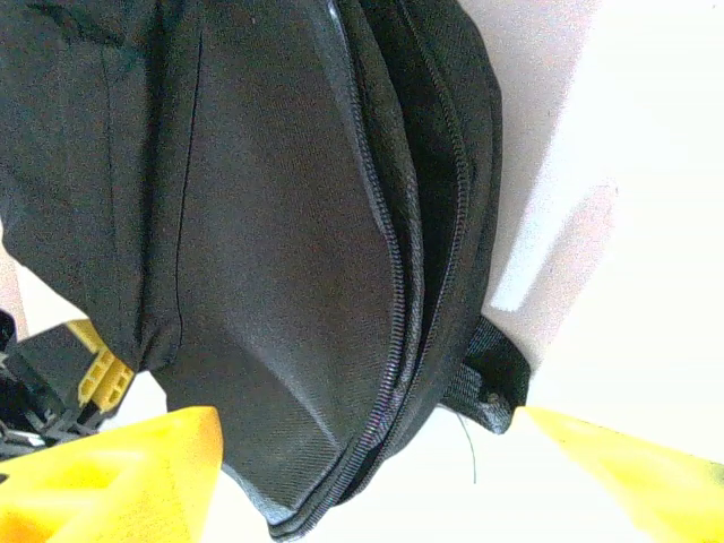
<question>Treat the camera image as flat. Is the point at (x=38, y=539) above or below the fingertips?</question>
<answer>below</answer>
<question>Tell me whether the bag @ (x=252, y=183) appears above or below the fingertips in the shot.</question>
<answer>above</answer>
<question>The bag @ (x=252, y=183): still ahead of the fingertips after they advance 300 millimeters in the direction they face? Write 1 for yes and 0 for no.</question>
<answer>0</answer>
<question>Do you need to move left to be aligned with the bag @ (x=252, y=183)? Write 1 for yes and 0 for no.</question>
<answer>1</answer>
